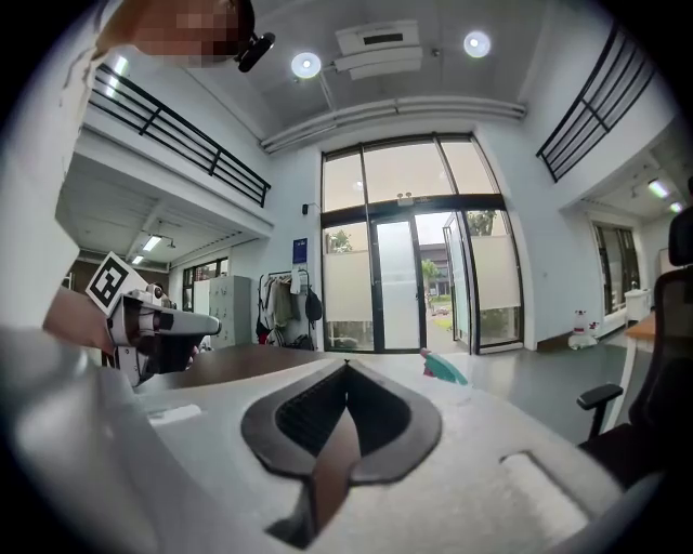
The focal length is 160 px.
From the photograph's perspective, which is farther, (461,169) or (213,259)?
(213,259)

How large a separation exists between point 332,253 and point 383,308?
1.297 m

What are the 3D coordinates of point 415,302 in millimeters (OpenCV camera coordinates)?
(1029, 343, 2460)

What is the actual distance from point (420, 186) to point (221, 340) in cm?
464.6

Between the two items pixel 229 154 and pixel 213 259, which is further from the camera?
pixel 213 259

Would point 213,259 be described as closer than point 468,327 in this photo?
No

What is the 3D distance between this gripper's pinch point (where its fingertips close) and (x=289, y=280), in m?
2.475

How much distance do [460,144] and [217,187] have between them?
4439 mm

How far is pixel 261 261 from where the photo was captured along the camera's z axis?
2.968m

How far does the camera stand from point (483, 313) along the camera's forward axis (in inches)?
83.35

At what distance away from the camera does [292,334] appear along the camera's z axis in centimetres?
260.8

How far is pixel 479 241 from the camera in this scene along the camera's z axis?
220.1cm

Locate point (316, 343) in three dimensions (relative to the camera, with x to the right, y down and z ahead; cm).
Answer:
(-51.9, 100.2, 249.1)

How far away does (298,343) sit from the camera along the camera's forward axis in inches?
91.79

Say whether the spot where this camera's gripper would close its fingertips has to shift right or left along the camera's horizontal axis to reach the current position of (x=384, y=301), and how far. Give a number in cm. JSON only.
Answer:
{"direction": "right", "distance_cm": 57.5}

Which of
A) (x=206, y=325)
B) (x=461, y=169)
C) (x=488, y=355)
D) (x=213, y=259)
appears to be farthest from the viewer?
(x=213, y=259)

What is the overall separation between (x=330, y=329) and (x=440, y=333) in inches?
75.75

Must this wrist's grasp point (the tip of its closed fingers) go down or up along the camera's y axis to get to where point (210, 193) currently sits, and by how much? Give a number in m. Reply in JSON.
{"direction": "up", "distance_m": 1.261}

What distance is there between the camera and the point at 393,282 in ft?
8.448

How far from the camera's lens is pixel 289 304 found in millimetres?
2410

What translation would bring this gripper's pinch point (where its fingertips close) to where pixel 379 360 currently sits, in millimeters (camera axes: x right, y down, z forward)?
(138, 298, 564)

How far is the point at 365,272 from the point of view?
2.714 m

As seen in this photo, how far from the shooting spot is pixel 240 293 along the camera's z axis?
274.4cm

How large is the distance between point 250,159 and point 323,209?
75.62 inches

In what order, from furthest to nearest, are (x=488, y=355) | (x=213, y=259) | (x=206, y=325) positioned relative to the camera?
(x=213, y=259), (x=488, y=355), (x=206, y=325)

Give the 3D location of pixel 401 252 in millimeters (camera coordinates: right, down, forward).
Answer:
(840, -453, 2584)

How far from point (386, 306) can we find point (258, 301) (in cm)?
235.5
